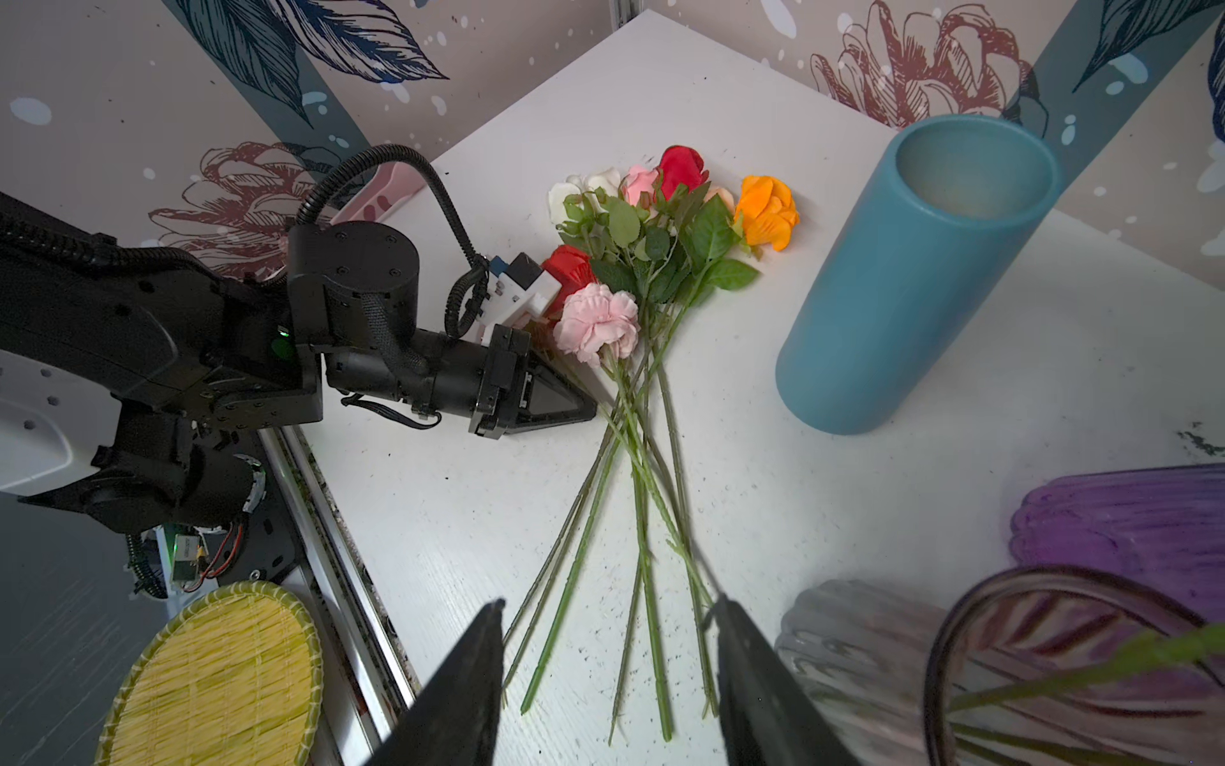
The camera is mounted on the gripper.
Which would a tape measure from the camera show a smaller reading for, the pink peony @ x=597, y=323 or the teal cylinder vase? the teal cylinder vase
Suppose a person claims the teal cylinder vase is farther from the lens than the orange rose @ x=767, y=214. Is that person right or wrong? wrong
If the arm adds an item to the left end of the row formed by the orange rose @ x=767, y=214 and the teal cylinder vase, which one does it go next to, the teal cylinder vase or the orange rose @ x=767, y=214? the orange rose
To push the teal cylinder vase away from the pink peony, should I put my hand on the left or right side of the teal cylinder vase, as seen from the camera? left
Reading the picture as a north-up map, is the pink peony further south than the red rose @ x=683, y=163? yes
